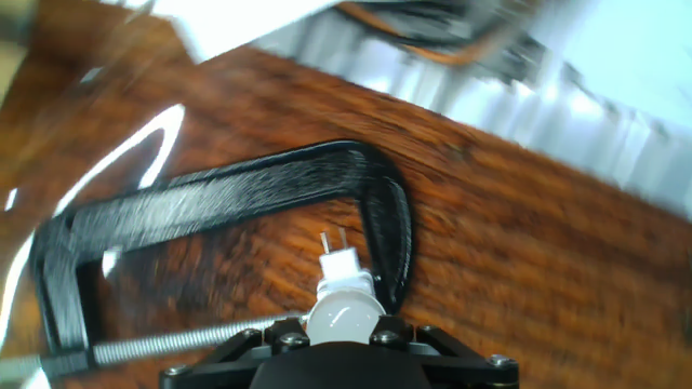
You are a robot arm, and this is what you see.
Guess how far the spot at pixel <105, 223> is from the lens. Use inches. 14.8 inches, roughly.
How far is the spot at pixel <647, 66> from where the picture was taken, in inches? Looks like 14.1 inches.
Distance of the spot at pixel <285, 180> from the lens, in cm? Somewhere near 37.2 centimeters.
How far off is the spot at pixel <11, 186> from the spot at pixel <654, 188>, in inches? About 19.4 inches.
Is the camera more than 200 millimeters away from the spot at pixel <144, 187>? yes
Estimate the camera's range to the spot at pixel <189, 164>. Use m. Maybe 0.381 meters.
